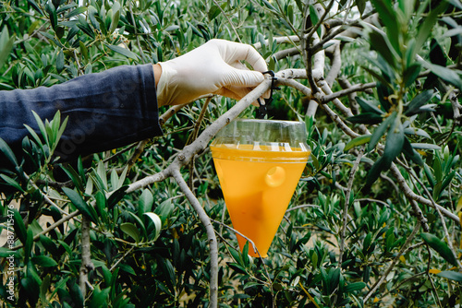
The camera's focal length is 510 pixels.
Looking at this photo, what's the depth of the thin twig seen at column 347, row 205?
76.0 centimeters
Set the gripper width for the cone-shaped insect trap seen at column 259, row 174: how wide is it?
11.2 centimeters
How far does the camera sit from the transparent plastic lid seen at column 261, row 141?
69.0 centimeters
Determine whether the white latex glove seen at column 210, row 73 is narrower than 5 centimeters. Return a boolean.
False
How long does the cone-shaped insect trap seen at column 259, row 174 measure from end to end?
18.5 centimeters
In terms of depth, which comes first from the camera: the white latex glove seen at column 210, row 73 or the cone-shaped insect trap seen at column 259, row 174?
The cone-shaped insect trap
